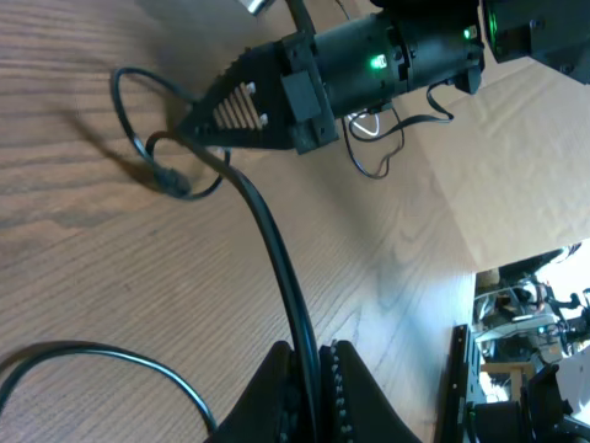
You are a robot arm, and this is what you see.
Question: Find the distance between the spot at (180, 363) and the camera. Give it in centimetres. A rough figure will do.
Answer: 23 cm

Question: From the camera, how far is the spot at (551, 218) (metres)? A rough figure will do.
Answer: 0.88 m

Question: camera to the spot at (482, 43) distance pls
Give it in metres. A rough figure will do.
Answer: 0.24 m

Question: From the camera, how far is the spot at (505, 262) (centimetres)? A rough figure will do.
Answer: 96 cm

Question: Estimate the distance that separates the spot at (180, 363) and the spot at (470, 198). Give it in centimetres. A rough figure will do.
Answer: 86 cm

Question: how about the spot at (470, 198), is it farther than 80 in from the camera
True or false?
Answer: False

